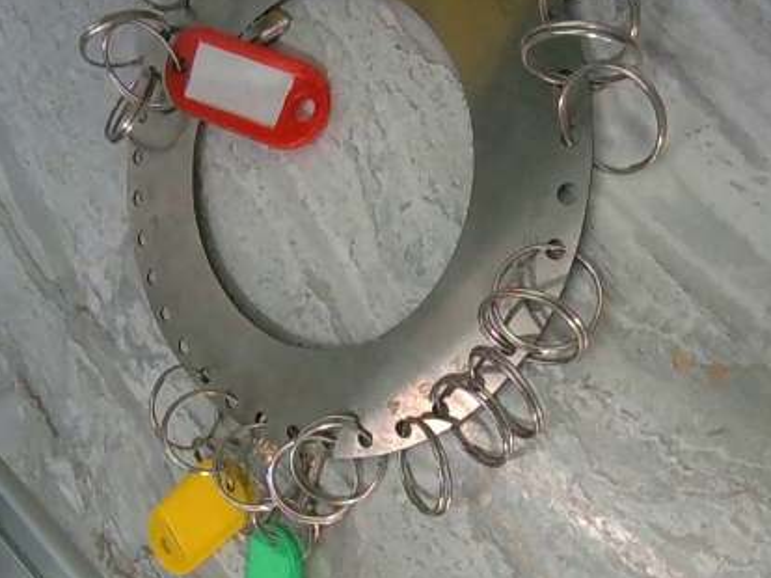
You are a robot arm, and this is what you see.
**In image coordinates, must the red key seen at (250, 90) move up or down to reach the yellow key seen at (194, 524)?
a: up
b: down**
b: down

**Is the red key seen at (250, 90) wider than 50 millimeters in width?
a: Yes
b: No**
b: No

